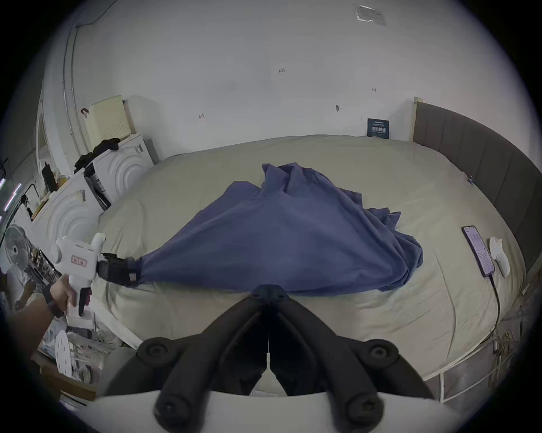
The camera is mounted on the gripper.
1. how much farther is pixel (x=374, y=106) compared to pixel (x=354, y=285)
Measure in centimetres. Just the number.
55.2
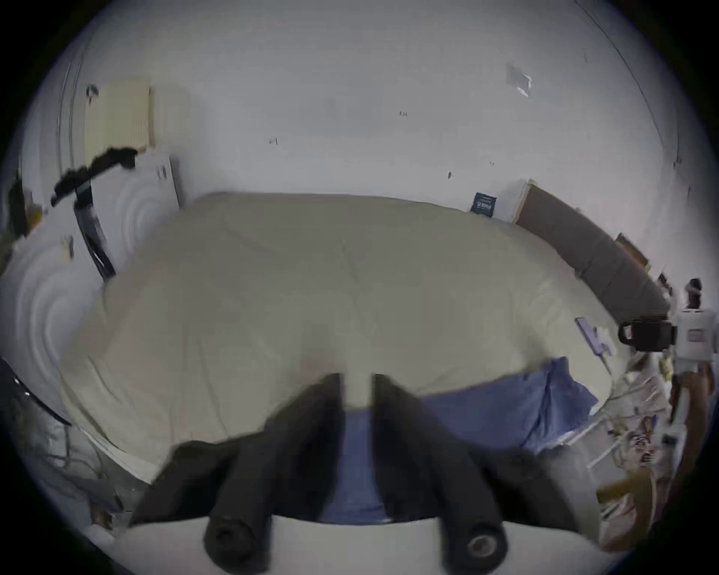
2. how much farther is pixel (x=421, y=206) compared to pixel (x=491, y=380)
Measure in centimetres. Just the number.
66.4
